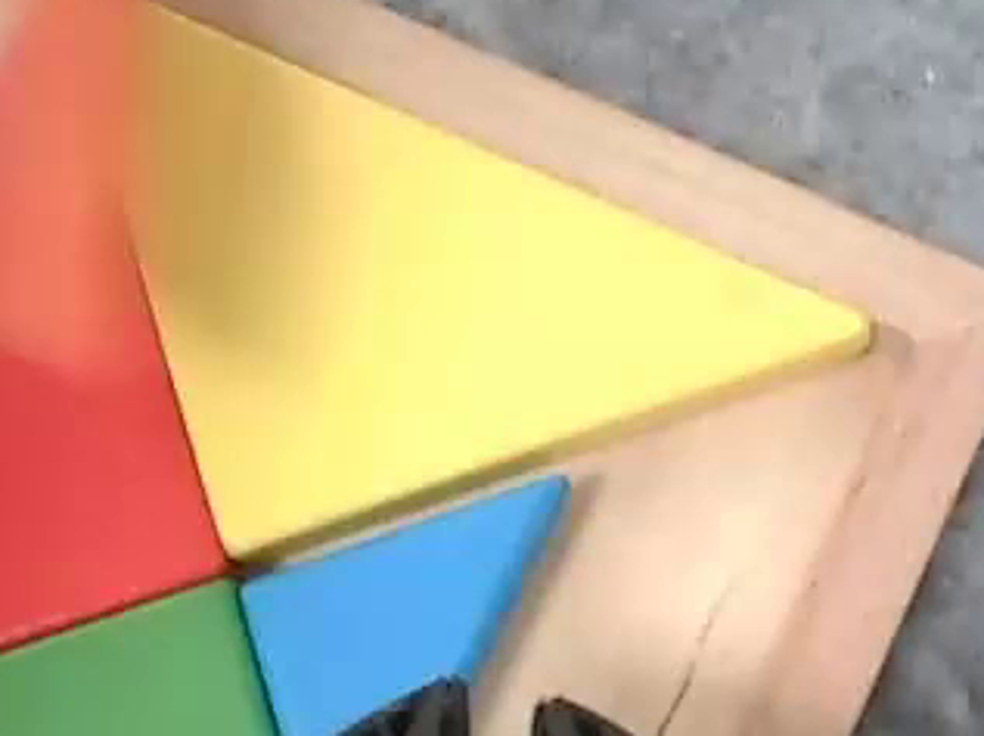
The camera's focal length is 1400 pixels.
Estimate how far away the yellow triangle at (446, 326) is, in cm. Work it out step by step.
Real span ≈ 4.4 cm
Edges: (358, 531), (517, 164)
Span in pixels = √((517 - 358)² + (531 - 164)²) = 400 px
Distance = focal length · real span / span in pixels = 1400 · 4.4 / 400 = 15.4 cm
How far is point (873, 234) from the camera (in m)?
0.152
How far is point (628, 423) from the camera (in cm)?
14.9
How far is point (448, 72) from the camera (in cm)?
15.9
